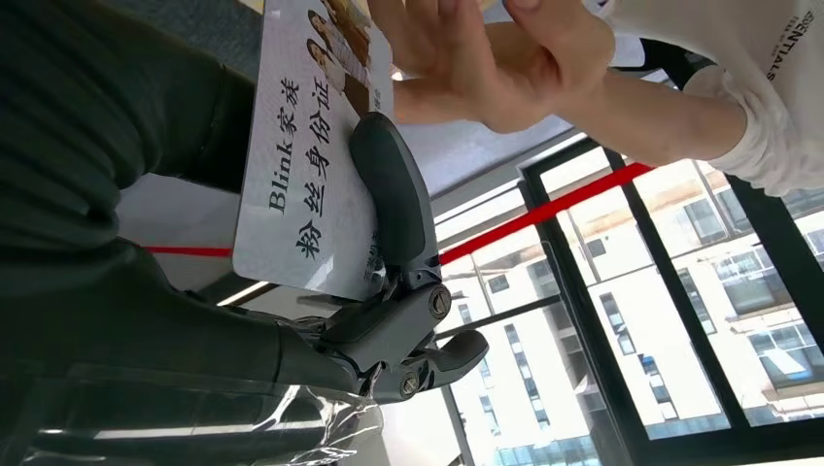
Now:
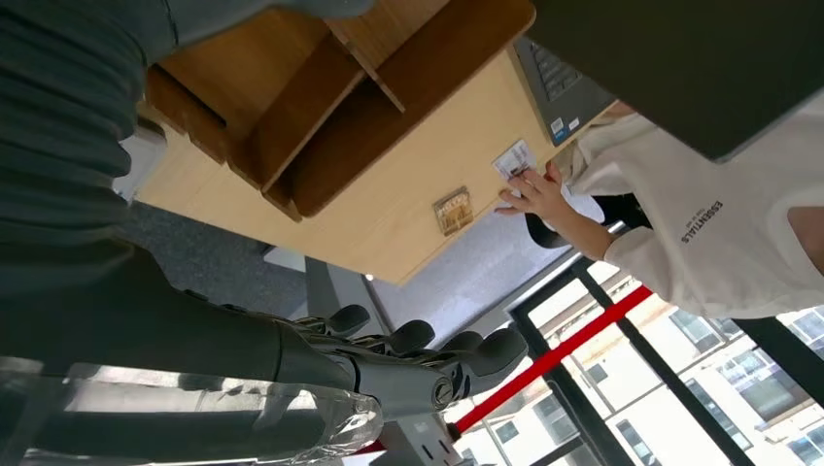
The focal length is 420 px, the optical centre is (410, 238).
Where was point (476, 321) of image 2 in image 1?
[487, 173]
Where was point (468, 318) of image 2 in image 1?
[479, 169]
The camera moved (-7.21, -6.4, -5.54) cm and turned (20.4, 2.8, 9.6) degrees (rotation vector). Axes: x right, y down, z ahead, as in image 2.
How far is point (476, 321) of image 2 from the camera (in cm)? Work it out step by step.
Same point in image 1: (487, 173)
Lens distortion: small
Corrected for the turn = (487, 173) rotated by (-20.4, -2.8, -9.6) degrees = (467, 313)
Parallax in x = 467 − 476 = -9 px, too small to triangulate
Depth by eye ≈ 362.7 cm
